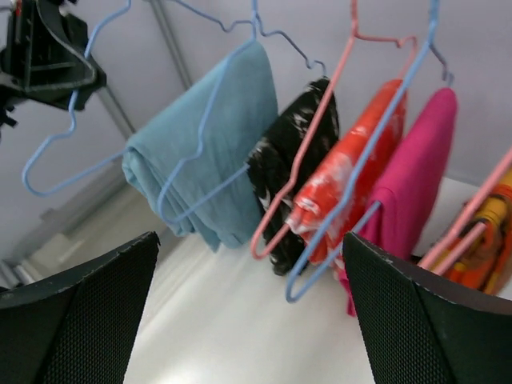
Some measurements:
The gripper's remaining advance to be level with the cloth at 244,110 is 0.325 m.
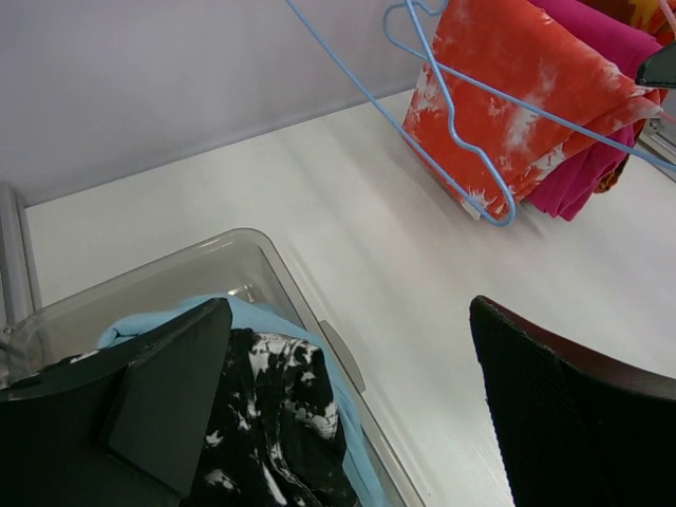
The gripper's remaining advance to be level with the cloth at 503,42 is 0.385 m.
